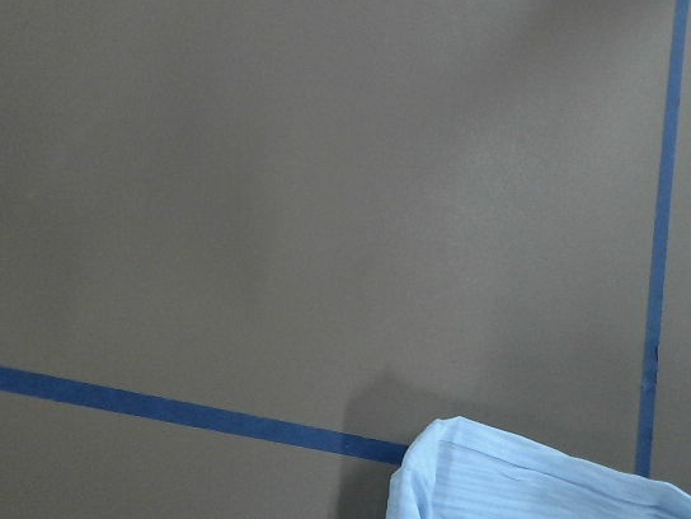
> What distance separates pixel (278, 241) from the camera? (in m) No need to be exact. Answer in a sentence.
Pixel (278, 241) sits 0.29 meters from the camera.
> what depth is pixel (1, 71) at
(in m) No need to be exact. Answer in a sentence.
Measured from the camera, pixel (1, 71) is 0.27 meters away.
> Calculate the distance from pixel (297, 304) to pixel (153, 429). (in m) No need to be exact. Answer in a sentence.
The direct distance between pixel (297, 304) and pixel (153, 429) works out to 0.09 meters.
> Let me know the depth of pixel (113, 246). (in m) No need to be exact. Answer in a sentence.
Seen from the camera, pixel (113, 246) lies at a depth of 0.27 meters.
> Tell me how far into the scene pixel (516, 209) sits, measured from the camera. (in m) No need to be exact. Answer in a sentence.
In this image, the depth of pixel (516, 209) is roughly 0.33 meters.
